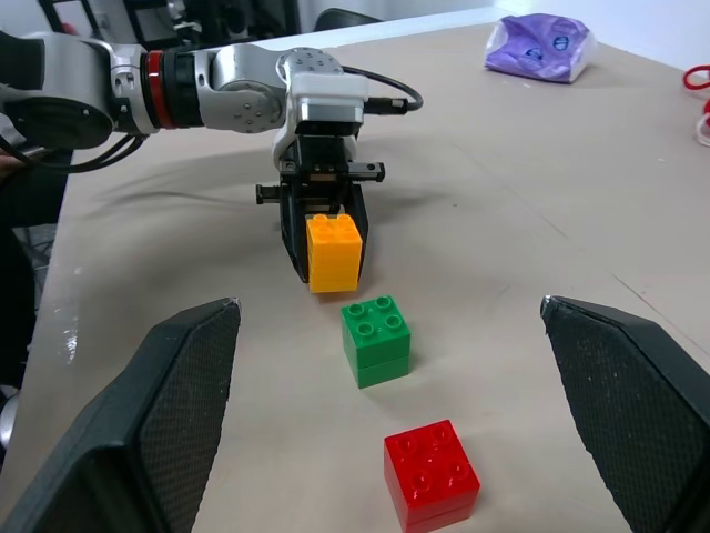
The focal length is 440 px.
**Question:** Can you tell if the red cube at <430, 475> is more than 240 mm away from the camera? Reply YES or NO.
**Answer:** NO.

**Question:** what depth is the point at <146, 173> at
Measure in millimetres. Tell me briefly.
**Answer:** Its depth is about 447 mm.

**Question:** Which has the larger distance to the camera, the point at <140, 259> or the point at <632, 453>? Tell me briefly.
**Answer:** The point at <140, 259> is the more distant one.

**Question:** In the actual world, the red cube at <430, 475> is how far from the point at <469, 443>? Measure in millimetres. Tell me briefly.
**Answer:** My estimate is 56 mm.

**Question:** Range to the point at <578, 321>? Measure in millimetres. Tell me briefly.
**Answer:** I'd say 88 mm.

